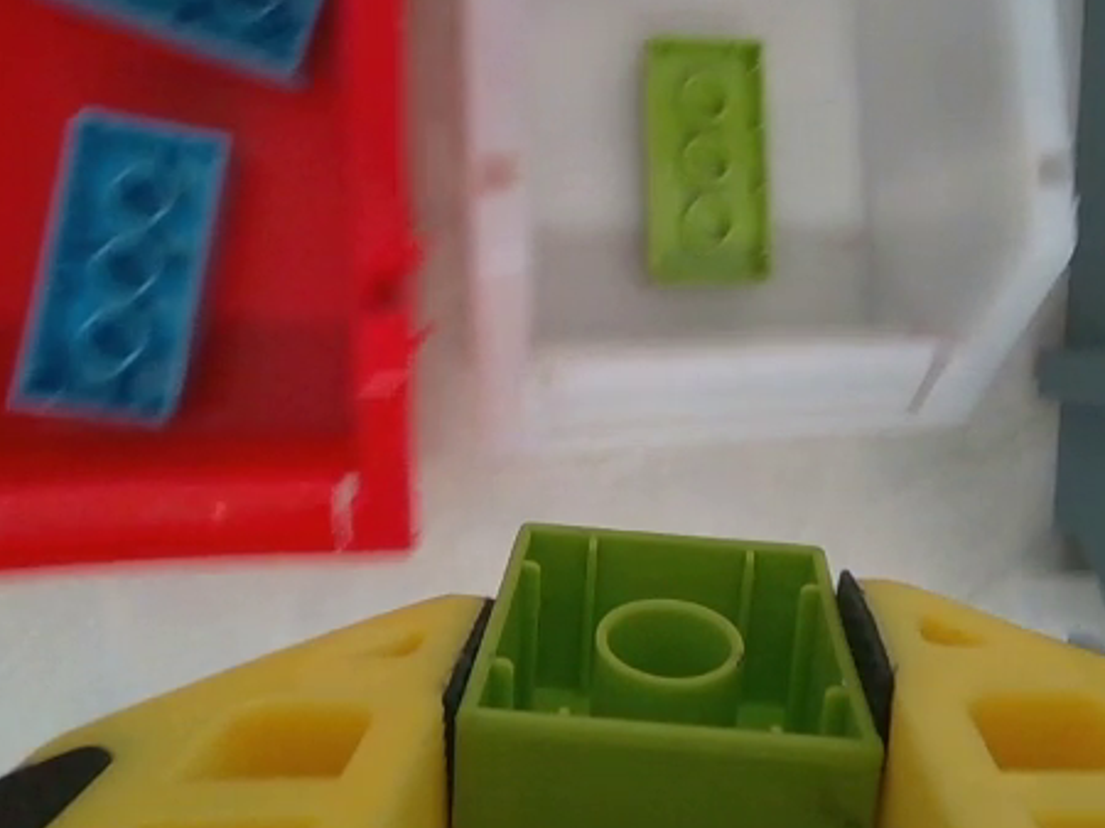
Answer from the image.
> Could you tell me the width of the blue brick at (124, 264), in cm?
Approximately 3.3 cm
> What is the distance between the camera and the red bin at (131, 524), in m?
Approximately 0.190 m
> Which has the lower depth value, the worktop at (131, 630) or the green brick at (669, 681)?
The green brick
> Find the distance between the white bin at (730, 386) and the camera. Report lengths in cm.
Approximately 21.6 cm
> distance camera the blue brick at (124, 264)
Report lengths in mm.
Approximately 209 mm
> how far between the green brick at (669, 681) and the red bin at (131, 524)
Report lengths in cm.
Approximately 15.4 cm
